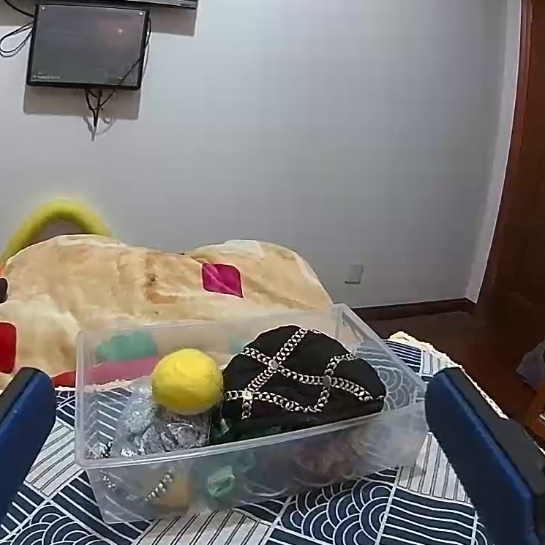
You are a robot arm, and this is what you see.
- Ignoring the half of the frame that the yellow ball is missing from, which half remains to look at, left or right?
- Left
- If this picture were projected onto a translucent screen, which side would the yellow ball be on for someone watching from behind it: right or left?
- Right
